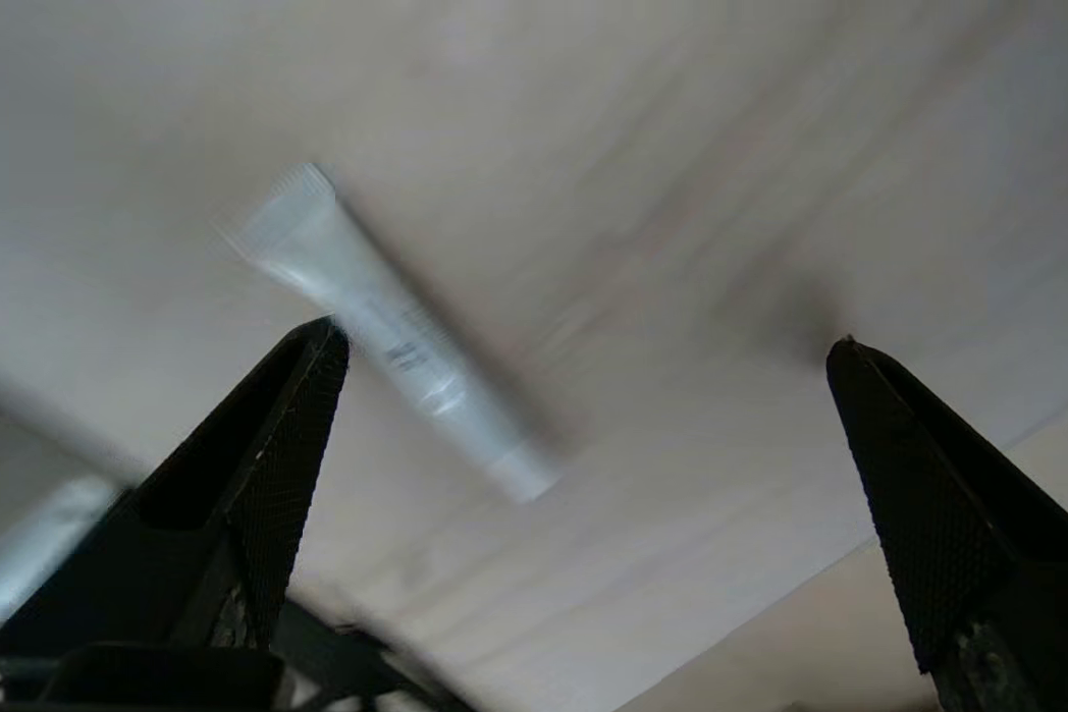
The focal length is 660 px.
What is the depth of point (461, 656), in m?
0.161
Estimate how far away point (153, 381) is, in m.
0.131
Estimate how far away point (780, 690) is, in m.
1.241
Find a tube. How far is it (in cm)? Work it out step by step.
Position in the image: (389, 326)
Endpoints: (267, 197), (556, 464)
Size in the image = √((556 - 267)² + (464 - 197)²) = 393 px
Physical size ≈ 7.4 cm
Distance = focal length × physical size / size in the image = 660 × 7.4 / 393 = 12.4 cm
